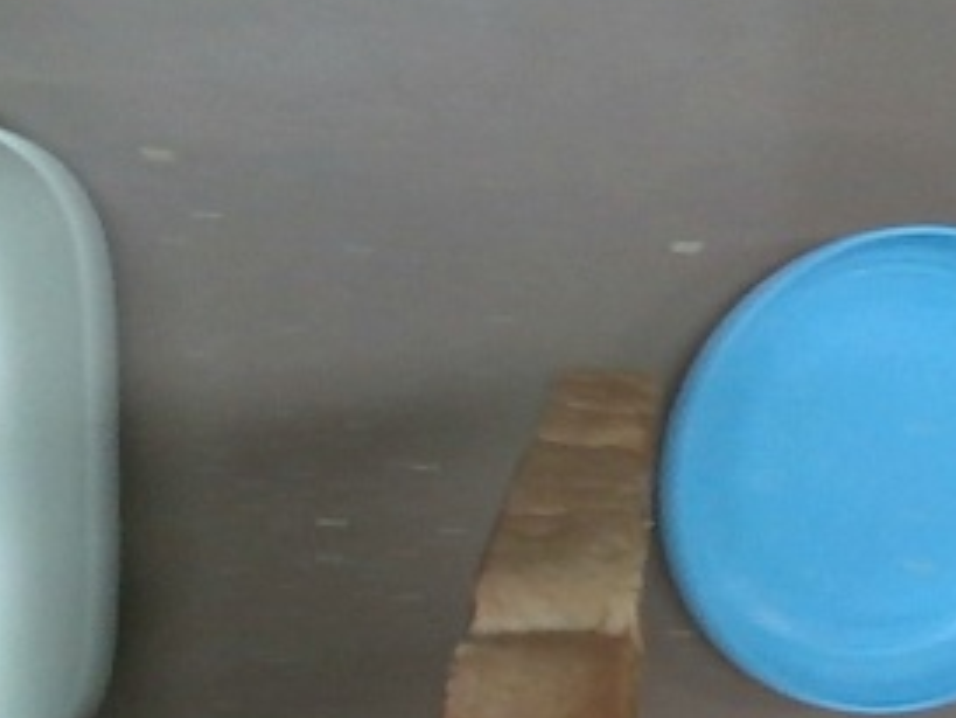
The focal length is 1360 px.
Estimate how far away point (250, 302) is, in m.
0.495
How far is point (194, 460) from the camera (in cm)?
50.4
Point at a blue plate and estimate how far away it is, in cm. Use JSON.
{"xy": [901, 439], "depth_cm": 55.6}
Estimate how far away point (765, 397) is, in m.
0.538
